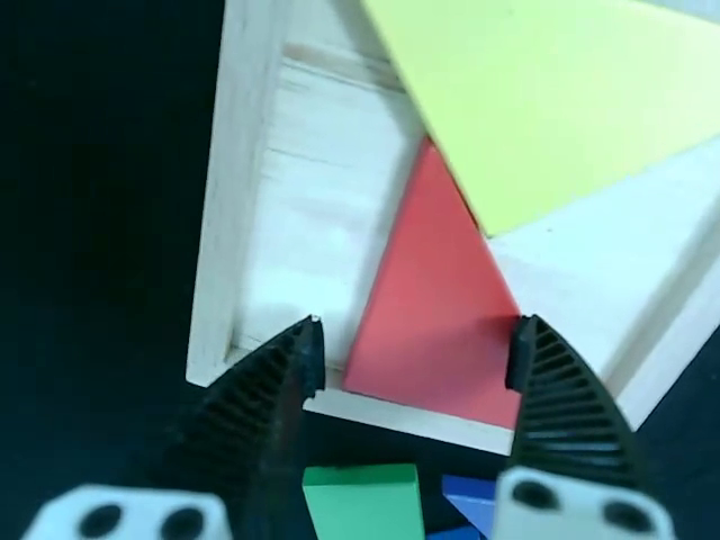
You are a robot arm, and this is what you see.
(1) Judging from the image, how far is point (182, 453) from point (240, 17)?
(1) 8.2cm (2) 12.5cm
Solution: (1) 8.2cm
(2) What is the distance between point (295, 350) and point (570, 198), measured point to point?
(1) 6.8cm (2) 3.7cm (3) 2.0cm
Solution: (1) 6.8cm
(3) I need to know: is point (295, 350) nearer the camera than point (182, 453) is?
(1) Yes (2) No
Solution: (2) No
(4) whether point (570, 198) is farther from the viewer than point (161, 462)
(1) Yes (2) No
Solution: (1) Yes
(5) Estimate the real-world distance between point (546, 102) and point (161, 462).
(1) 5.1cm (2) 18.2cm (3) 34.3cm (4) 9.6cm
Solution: (4) 9.6cm
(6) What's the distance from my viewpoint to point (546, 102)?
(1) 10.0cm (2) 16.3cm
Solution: (1) 10.0cm
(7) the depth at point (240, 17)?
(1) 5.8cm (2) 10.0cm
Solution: (2) 10.0cm
